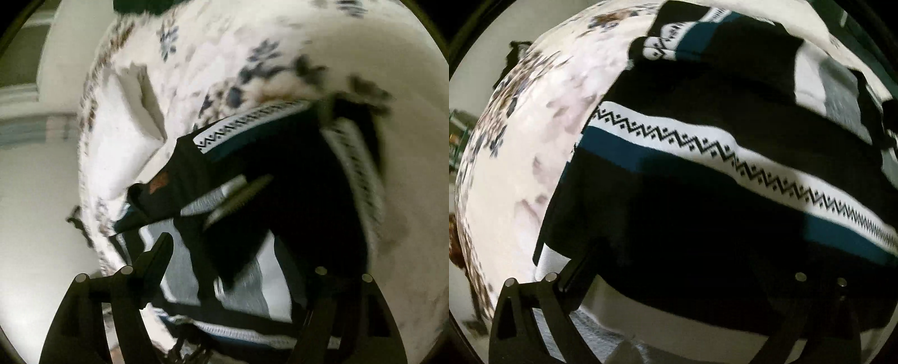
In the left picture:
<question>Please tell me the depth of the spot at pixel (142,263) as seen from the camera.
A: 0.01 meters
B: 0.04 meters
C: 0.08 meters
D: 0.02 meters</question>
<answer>C</answer>
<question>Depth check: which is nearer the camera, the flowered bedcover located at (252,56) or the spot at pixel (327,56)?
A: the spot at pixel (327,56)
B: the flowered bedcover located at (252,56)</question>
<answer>A</answer>
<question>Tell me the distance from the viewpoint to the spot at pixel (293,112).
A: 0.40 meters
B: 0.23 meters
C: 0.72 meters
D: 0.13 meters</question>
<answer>D</answer>
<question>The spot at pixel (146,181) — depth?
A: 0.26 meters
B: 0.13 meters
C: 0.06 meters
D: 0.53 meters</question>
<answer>A</answer>
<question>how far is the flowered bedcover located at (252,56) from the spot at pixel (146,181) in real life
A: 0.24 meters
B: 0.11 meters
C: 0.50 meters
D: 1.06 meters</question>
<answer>A</answer>
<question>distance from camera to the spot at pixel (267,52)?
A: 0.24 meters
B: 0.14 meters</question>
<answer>B</answer>
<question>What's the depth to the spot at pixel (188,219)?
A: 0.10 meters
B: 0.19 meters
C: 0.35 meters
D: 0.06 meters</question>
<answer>B</answer>
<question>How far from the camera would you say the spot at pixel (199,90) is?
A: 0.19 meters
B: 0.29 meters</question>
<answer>A</answer>
